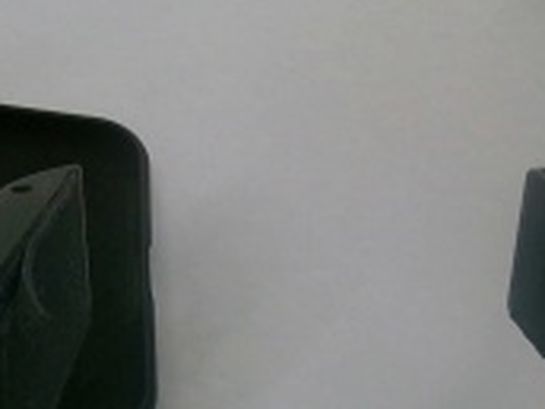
The distance from the camera to the point at (413, 264) is 19.0 cm.
As for the point at (106, 302) and the point at (505, 229), the farther away is the point at (505, 229).
Of the point at (350, 204) and the point at (533, 7), the one in front from the camera's view is the point at (350, 204).
The range from the camera to the point at (537, 302) is 10.6 cm.
The estimated depth of the point at (201, 80) from the camera is 19.9 cm.
